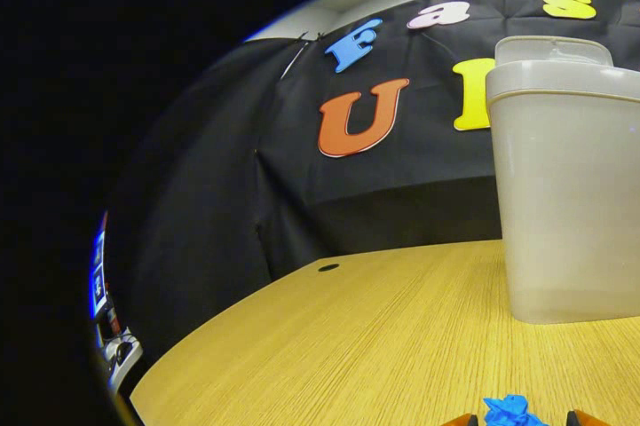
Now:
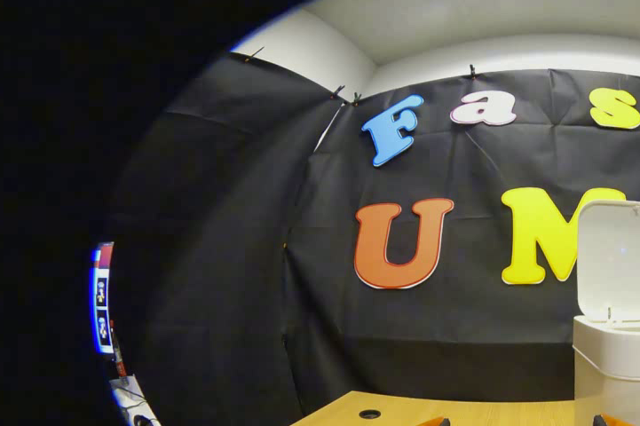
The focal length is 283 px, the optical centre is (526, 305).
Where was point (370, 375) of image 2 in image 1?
[334, 238]
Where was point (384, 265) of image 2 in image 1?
[345, 137]
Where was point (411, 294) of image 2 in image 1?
[369, 154]
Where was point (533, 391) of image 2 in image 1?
[486, 232]
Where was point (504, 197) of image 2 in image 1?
[456, 67]
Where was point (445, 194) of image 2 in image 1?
[401, 76]
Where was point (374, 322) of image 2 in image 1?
[336, 189]
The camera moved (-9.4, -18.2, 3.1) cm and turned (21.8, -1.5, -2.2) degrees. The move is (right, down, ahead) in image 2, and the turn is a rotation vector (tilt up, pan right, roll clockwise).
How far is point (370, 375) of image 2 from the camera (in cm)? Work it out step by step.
In image 1: (334, 238)
Lens distortion: too large to triangulate
Depth ≈ 64.8 cm
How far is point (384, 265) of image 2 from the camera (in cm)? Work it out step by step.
In image 1: (345, 137)
Lens distortion: too large to triangulate
Depth ≈ 66.5 cm
